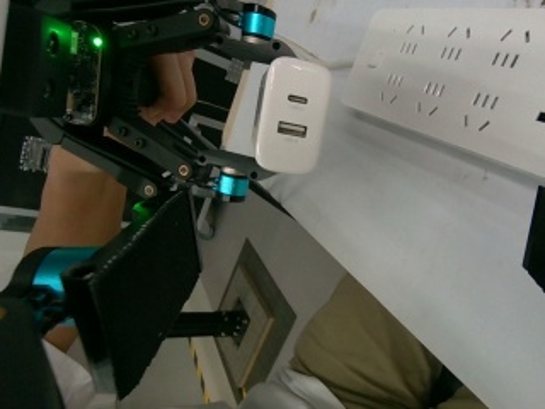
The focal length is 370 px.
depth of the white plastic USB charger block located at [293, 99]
6.0 inches

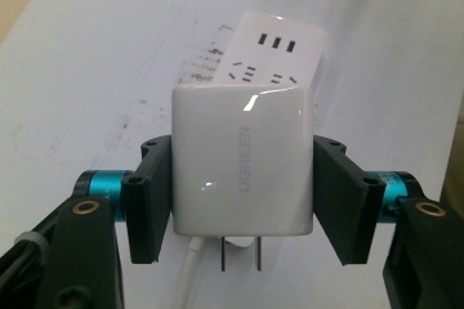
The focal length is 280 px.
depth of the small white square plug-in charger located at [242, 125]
3.6 inches

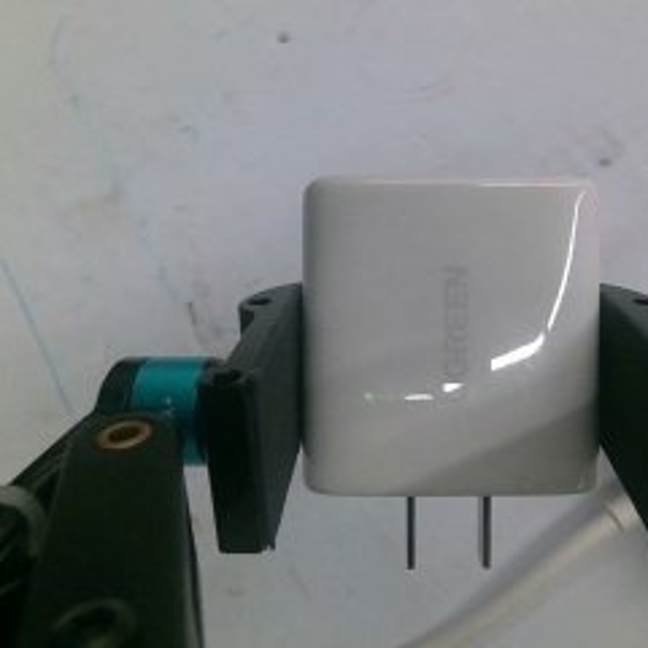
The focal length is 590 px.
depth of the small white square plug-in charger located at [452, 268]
3.7 inches

